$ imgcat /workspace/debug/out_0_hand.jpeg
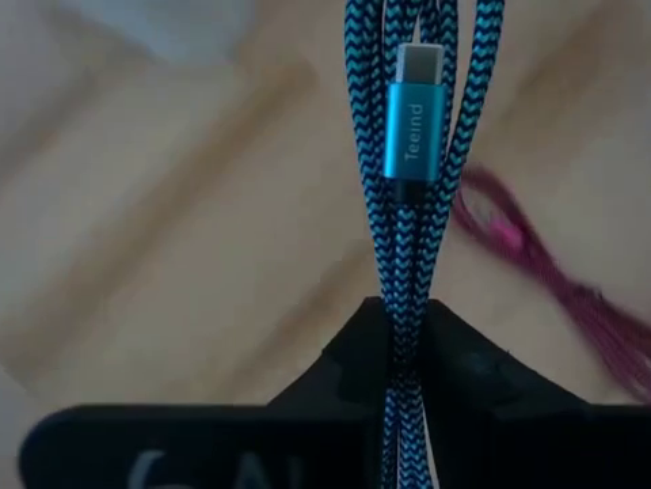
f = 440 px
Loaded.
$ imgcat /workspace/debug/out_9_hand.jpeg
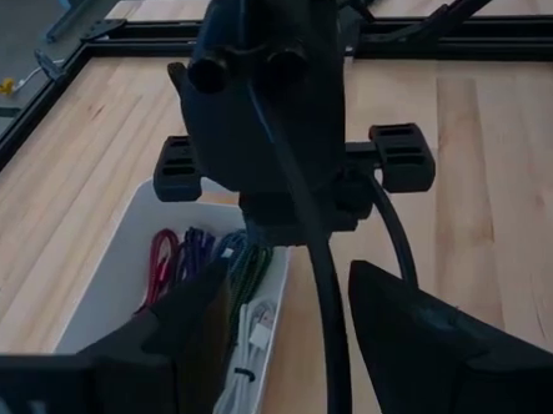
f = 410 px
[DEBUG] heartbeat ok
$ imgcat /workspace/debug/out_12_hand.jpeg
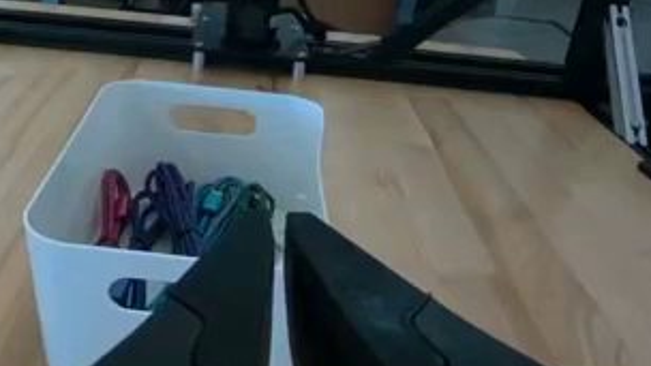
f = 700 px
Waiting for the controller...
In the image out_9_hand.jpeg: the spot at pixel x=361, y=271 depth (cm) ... 10
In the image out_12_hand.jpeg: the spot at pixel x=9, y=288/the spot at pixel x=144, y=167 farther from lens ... spot at pixel x=144, y=167
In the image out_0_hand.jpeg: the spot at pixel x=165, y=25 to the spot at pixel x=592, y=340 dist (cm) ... 25
